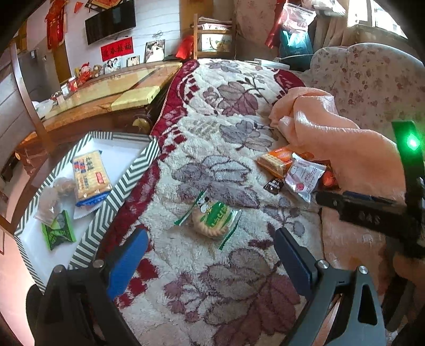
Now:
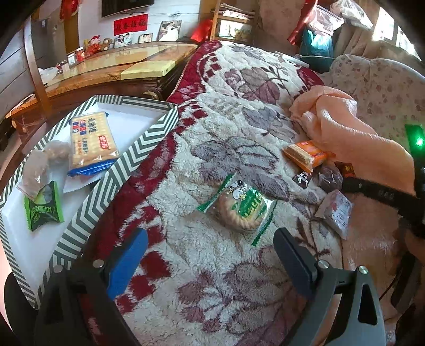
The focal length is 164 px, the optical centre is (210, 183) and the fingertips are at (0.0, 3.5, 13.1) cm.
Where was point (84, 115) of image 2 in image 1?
[82, 154]
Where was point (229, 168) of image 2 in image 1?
[201, 186]
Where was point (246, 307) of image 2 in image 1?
[220, 301]
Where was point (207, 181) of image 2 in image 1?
[184, 200]
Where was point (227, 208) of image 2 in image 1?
[197, 221]
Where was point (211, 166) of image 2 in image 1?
[186, 187]
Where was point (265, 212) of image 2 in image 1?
[230, 221]
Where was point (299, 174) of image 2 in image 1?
[271, 181]
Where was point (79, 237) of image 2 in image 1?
[88, 251]
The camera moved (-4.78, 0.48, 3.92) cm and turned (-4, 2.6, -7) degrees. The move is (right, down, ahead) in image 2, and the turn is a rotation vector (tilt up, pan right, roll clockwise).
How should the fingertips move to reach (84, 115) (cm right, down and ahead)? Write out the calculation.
In image 1: (82, 154)
Lens distortion: too large to triangulate
Depth by eye ~ 17.2 cm
Right of the camera ~ -18.6 cm
Down from the camera ~ -10.1 cm
From the fingertips = (right, down, depth) - fingertips = (-18.6, -10.1, 17.2) - (0.0, 3.5, 13.1) = (-18.6, -13.6, 4.1) cm
Is that point where the fingertips would close? no
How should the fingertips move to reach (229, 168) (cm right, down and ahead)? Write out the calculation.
In image 1: (201, 186)
Lens distortion: small
Without the rotation = (201, 186) rotated by (4, -2.6, 7) degrees = (194, 173)
Shift in x = 194 - 229 = -35 px
Pixels from centre = 194 - 210 = -16 px
Depth = (focal length * move right - pixels from centre * move ahead) / shift = (164 * (-4.78) - (-16) * 3.92) / (-35) = (-783.92 - (-62.72)) / (-35) = -721.2 / (-35) = 20.6 cm
Right of the camera = (x - centre x) * depth / focal length = (229 - 210) * 20.6 / 164 = 2.4 cm
Down from the camera = (y - centre y) * depth / focal length = (168 - 183) * 20.6 / 164 = -1.9 cm
From the fingertips = (right, down, depth) - fingertips = (2.4, -1.9, 20.6) - (0.0, 3.5, 13.1) = (2.4, -5.4, 7.5) cm
Is that point where the fingertips would close? no
